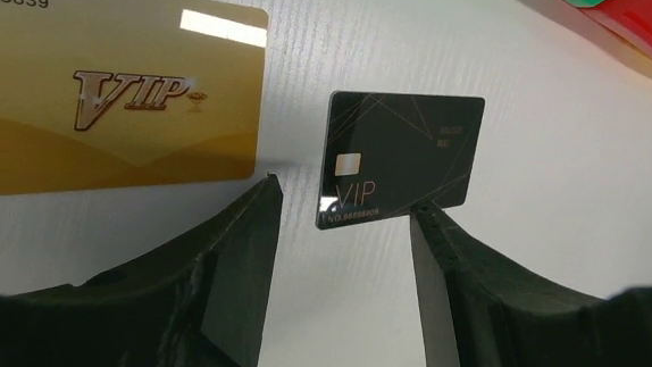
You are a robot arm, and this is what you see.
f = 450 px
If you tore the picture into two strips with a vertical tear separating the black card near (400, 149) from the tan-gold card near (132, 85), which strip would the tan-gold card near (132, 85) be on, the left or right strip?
left
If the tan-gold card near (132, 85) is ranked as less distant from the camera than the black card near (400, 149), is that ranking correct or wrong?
correct
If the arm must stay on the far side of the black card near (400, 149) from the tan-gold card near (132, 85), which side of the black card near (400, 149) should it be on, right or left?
right
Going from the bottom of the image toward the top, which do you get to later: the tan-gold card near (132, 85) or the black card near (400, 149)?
the tan-gold card
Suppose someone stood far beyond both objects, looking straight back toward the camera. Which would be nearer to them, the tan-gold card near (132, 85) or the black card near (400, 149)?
the black card
